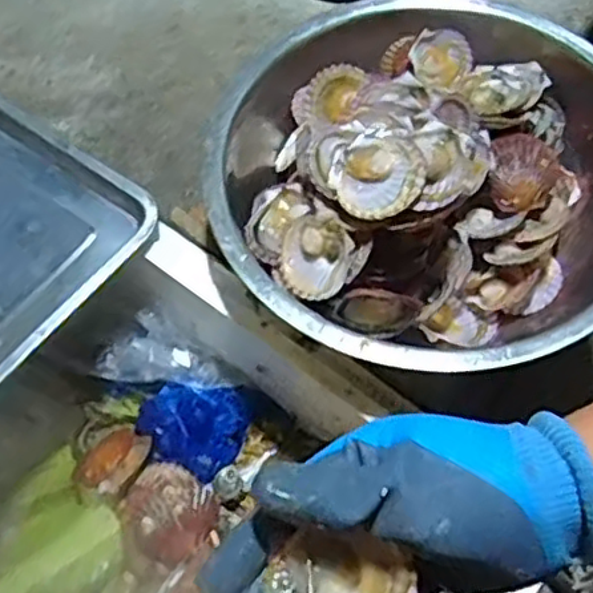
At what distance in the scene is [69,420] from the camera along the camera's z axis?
80.9cm

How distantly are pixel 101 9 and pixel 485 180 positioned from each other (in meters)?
0.84

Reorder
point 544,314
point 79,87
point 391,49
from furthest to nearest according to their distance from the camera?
point 79,87 > point 391,49 > point 544,314

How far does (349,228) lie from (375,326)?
96 mm

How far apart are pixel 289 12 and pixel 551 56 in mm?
575

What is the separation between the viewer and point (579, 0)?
1.19 metres

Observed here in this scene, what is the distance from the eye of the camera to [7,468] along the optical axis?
31.26 inches

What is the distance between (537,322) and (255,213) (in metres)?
0.25

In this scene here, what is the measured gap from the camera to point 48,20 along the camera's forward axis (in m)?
1.23

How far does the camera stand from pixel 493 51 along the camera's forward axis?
0.75m

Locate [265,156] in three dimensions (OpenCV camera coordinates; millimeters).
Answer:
(-28, -135, 754)

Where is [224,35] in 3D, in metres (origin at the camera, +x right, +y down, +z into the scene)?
(-0.111, -0.406, 1.211)

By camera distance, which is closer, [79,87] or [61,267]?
[61,267]

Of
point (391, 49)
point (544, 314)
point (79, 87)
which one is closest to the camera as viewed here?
point (544, 314)

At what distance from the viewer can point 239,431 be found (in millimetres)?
745

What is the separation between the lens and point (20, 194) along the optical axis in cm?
72.5

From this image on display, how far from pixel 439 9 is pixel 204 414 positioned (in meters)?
0.43

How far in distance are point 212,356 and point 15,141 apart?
26.8cm

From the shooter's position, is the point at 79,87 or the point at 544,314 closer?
the point at 544,314

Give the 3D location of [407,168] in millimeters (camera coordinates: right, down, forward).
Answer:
(83, -96, 578)

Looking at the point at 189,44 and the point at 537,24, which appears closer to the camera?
the point at 537,24

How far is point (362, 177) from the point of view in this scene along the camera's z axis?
588 millimetres

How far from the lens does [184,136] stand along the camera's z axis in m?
1.09
